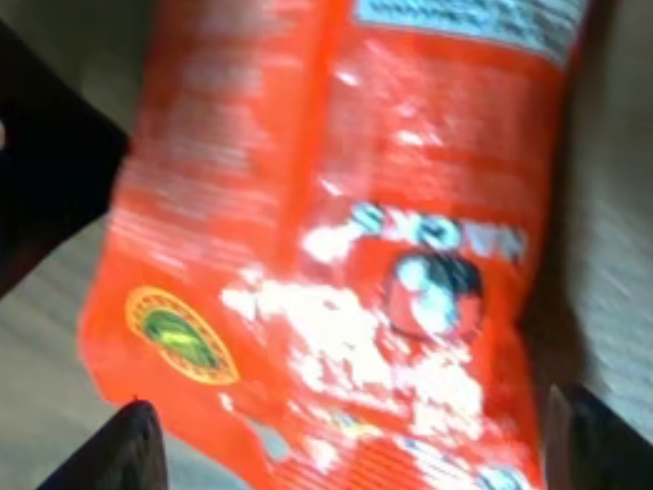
**If I'm looking through this camera, how far away is point <201, 353>? Measure in cm.**
17.3 cm.

**If I'm looking through this camera, how far away is point <621, 133>? Measure in cm.**
16.6 cm.

**If I'm looking through this camera, how far away is point <636, 471>? Measure in cm.**
7.4 cm.

**If I'm looking through this camera, how far away is point <571, 213>? Measure in cm.**
17.1 cm.

**If I'm looking through this camera, how far away is point <26, 353>? Measure in cm.**
24.0 cm.

**If I'm looking through this camera, how far away is point <318, 61>? Measure in cm.**
15.1 cm.

**What's the z-distance of point <66, 66> from the camera? Measure in cm.**
22.8 cm.

**how far away is point <201, 353> from point <621, 133>
Measure in cm.**
9.8 cm.

